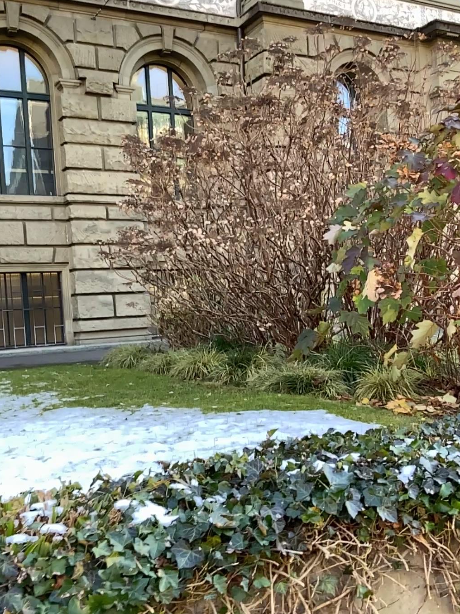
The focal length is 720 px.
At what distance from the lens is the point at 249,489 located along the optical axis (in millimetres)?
1953

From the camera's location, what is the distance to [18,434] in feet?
12.5

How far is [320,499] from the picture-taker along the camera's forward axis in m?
1.88

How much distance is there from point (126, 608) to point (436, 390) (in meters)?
3.44

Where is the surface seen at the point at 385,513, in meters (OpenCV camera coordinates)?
(0.42, 0.56, 1.92)

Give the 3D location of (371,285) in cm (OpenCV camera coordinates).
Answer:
(75, -11, 377)

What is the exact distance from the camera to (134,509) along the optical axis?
184 cm

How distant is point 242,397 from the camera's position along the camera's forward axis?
4.76 metres

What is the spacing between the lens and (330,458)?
7.01 ft

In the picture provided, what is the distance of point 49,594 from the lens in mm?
1467

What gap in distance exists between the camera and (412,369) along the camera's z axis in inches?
174

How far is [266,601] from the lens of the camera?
68.5 inches

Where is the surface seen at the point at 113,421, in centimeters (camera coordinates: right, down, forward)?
(-65, 64, 406)
